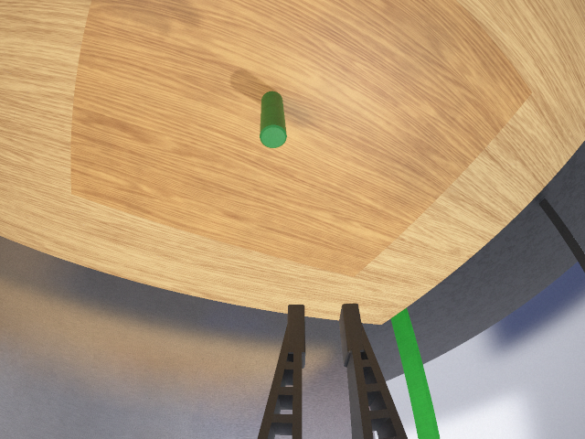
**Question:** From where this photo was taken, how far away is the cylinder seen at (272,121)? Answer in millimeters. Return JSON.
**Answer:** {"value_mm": 214}

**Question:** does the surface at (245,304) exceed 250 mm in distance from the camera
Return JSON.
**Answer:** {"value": true}

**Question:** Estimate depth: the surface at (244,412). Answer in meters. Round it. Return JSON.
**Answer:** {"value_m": 0.50}

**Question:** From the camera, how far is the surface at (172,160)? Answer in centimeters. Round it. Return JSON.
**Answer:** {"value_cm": 31}

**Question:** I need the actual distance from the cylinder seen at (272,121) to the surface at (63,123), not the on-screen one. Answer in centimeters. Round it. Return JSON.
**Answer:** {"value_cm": 25}

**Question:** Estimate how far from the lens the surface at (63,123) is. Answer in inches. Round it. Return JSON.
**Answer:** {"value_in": 10}

